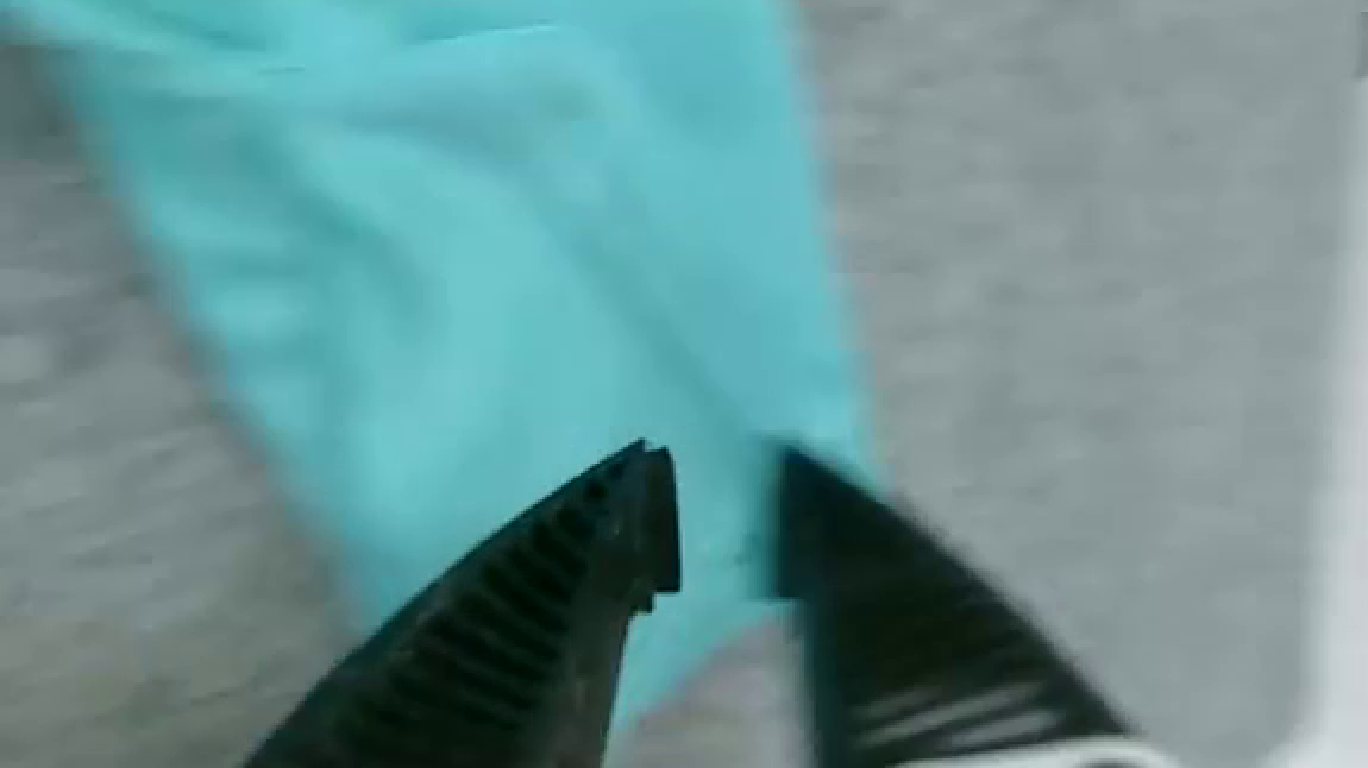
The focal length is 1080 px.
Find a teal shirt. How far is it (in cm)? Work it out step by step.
Pixel: (479, 217)
Endpoints: (157, 264), (811, 134)
Size in the image = √((811 − 157)² + (264 − 134)²) = 667 px
Real size ≈ 12.1 cm
Distance = focal length × real size / size in the image = 1080 × 12.1 / 667 = 19.6 cm
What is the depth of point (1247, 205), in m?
0.336
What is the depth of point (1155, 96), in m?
0.290
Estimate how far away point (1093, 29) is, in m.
0.265
